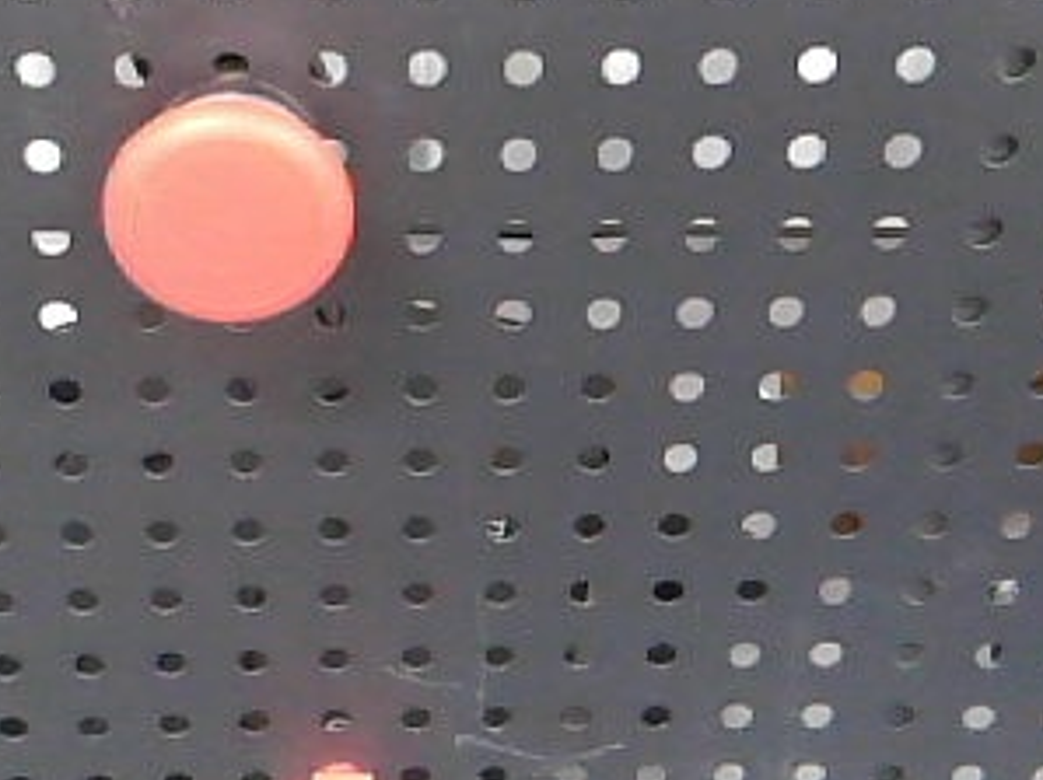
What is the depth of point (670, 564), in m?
0.324
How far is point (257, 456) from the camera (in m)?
0.312
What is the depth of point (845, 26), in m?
0.275
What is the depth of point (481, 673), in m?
0.337
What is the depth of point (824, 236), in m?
0.293
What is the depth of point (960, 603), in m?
0.330
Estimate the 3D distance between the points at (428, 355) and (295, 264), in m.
0.044
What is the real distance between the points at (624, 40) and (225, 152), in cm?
6.7
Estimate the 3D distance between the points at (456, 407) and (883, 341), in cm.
7.6
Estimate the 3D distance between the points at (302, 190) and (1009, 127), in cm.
11.9
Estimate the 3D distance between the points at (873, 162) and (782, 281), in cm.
2.6
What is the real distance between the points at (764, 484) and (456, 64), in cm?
10.3
